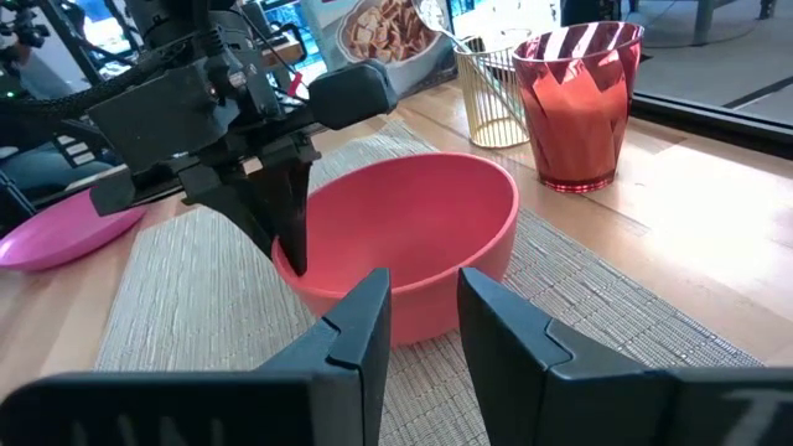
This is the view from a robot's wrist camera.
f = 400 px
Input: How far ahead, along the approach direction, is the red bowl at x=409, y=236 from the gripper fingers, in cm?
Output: Approx. 19.0 cm
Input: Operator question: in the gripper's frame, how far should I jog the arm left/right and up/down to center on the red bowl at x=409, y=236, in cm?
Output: 0.1 cm left, then 6.1 cm down
